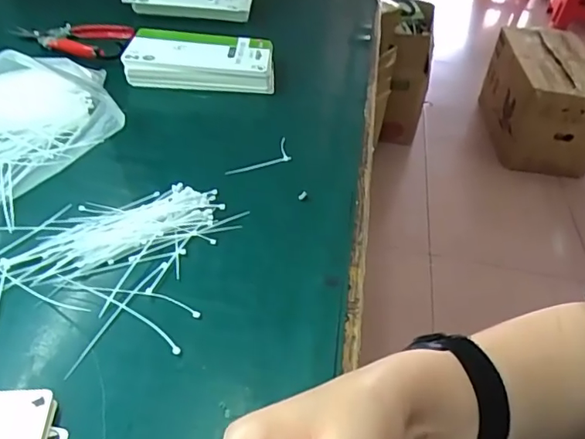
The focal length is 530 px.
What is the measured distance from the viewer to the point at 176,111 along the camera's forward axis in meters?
0.658

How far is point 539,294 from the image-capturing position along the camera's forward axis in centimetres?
159.8

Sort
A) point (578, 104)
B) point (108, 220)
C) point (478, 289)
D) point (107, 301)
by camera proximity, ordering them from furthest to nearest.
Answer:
point (578, 104) > point (478, 289) > point (108, 220) > point (107, 301)

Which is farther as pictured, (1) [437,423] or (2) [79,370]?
(2) [79,370]

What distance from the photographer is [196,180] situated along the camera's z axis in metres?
0.508

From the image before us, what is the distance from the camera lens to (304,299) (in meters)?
0.418

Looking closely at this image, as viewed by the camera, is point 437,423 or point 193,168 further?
point 193,168

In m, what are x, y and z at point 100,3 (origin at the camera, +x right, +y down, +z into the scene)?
(-0.377, -0.423, 1.036)

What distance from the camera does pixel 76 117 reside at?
22.97 inches

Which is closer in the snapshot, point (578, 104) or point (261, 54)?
point (261, 54)

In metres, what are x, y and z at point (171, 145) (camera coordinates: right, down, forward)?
(-0.131, -0.080, 0.572)

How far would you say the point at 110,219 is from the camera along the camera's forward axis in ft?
1.515

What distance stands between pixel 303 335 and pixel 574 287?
4.968ft

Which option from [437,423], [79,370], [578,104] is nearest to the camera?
[437,423]

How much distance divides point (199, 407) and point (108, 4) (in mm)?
898

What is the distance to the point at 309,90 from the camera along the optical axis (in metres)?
0.702

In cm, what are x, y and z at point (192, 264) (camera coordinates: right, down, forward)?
(-8.3, 3.8, 43.9)

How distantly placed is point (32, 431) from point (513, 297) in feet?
4.989

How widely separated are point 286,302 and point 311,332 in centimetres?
3.3

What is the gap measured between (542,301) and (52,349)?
60.89 inches

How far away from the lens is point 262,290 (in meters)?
0.418

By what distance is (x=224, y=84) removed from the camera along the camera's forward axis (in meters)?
0.663

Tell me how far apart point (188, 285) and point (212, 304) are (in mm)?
30
